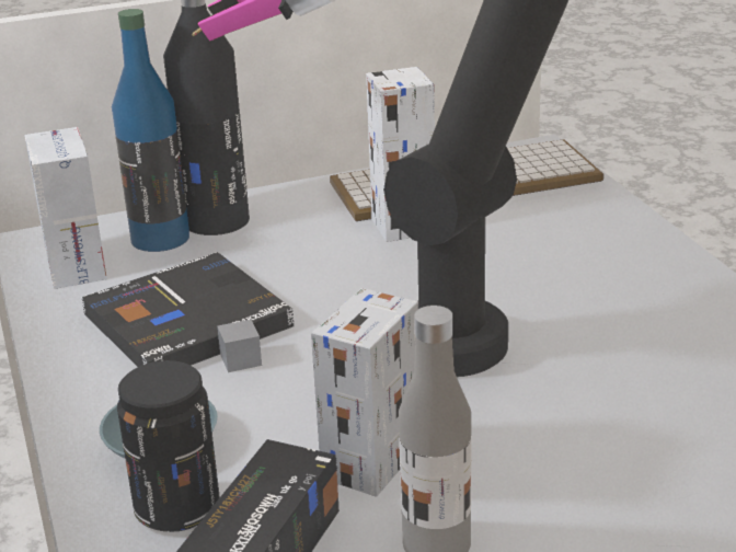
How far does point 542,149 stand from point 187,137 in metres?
0.527

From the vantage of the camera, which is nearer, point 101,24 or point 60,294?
point 60,294

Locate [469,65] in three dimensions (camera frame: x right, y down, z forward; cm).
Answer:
(9.4, -19.5, 116.6)

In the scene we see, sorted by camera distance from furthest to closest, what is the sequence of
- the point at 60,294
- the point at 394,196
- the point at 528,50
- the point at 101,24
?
the point at 101,24, the point at 60,294, the point at 394,196, the point at 528,50

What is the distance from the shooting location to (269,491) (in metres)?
1.072

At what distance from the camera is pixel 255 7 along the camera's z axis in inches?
53.98

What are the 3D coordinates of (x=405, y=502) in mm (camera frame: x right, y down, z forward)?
(32, 191, 1065)

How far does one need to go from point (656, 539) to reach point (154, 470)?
1.442ft

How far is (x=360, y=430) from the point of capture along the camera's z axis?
1.133 m

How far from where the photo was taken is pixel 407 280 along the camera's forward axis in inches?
59.78

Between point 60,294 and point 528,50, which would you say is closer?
point 528,50

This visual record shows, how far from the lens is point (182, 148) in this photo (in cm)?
159.7

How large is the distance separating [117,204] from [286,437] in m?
0.663

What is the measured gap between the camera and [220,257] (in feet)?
5.037

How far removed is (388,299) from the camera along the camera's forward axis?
1.156 metres

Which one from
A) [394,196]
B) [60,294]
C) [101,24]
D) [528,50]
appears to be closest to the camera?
[528,50]

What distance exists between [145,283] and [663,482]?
0.651 meters

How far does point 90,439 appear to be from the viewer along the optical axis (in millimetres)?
1259

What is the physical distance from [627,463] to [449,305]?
0.821 ft

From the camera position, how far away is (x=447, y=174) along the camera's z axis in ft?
4.010

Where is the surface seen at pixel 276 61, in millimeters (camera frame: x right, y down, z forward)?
(-129, -301, 1778)

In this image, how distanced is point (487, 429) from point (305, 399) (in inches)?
7.67
